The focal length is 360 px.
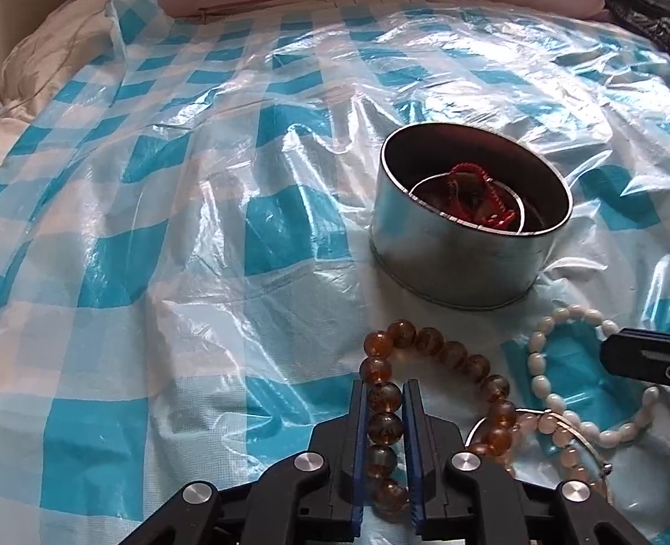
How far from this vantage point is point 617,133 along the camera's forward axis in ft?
0.721

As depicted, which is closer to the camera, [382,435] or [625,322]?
[382,435]

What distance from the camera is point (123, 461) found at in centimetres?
11.5

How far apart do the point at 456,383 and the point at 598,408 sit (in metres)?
0.065

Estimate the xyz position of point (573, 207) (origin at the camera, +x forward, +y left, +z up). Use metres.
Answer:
(0.196, -0.153, 0.046)

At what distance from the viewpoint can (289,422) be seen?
11.9 centimetres

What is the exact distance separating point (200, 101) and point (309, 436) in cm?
33.1

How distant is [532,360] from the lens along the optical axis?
0.134 meters

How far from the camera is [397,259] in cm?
16.3

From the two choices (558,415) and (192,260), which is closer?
(558,415)

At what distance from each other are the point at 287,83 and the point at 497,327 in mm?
314

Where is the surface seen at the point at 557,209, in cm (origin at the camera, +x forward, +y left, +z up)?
(15.3, -10.9, 3.4)

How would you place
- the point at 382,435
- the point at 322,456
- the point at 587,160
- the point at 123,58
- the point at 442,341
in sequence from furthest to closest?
the point at 123,58, the point at 587,160, the point at 442,341, the point at 382,435, the point at 322,456

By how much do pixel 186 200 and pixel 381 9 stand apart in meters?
0.611

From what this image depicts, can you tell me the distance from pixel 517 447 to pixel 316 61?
1.355 feet

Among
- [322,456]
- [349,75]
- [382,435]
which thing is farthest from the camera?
[349,75]

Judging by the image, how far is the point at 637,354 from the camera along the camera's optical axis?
0.107m

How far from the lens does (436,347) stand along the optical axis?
138 mm

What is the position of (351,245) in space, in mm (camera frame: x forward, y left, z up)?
(179, -8, 14)

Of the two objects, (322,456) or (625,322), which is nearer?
(322,456)

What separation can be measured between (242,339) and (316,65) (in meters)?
0.334

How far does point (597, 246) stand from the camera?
0.176 metres

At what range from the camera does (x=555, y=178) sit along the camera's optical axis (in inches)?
6.31
